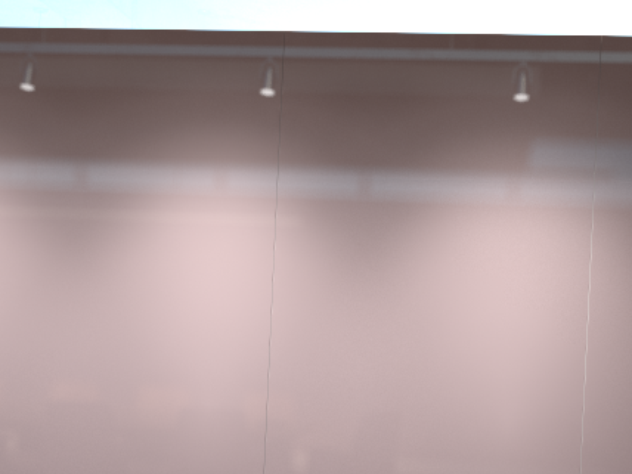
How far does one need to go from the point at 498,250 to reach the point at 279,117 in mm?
1278

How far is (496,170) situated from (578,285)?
69 cm

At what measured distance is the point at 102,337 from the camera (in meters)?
6.67

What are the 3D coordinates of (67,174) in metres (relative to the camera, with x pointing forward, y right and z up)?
(6.76, -1.28, 0.32)

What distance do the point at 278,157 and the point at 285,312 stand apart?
30.6 inches

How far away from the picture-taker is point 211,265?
6.62 meters

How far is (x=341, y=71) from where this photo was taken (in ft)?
21.7

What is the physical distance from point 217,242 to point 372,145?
918 millimetres

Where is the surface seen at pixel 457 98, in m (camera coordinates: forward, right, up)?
(6.51, 0.69, 0.68)

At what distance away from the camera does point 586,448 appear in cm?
630

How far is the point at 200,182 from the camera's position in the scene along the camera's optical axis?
21.8 feet

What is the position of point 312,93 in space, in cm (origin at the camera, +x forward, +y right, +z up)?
(661, -2, 71)

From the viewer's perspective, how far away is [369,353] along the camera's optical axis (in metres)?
6.48

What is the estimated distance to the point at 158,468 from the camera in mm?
6582

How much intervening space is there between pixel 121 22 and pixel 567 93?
2.41 metres

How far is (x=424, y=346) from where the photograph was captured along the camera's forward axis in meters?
6.44

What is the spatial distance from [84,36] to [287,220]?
142cm

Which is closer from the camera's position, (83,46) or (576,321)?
(576,321)

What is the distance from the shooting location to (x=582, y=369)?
6.33 metres
